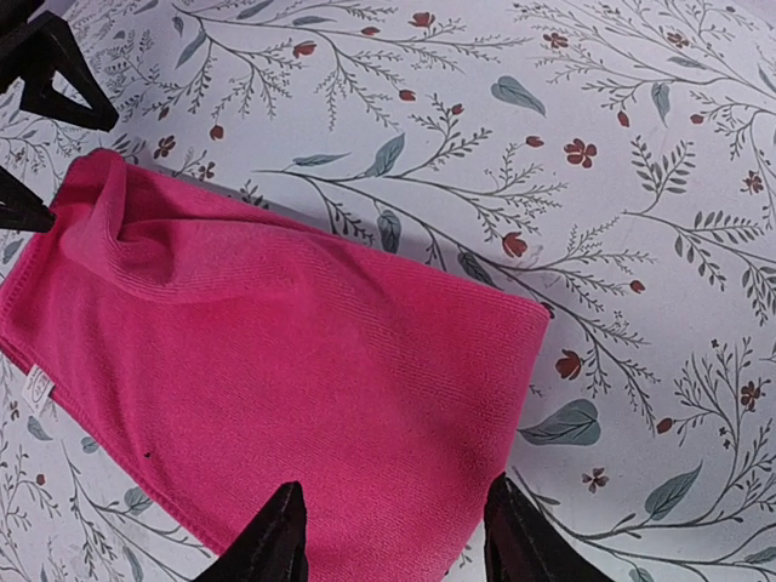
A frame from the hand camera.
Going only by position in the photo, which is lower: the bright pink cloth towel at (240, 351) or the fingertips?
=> The fingertips are lower in the photo.
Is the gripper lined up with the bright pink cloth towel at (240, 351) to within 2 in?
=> no
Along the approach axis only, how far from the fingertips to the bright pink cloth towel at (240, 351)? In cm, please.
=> The bright pink cloth towel at (240, 351) is 7.4 cm ahead.
